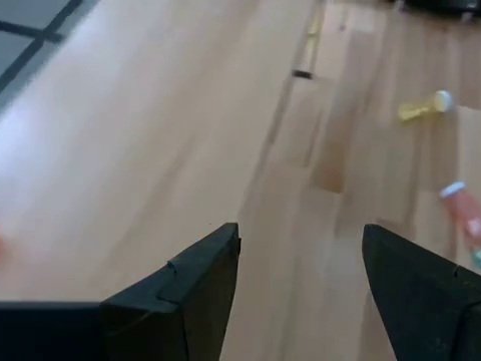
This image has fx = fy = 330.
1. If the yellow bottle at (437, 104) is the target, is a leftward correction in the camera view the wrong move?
yes
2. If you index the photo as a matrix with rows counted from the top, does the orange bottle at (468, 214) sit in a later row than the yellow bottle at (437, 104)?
yes
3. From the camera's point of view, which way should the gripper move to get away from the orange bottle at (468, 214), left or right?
left
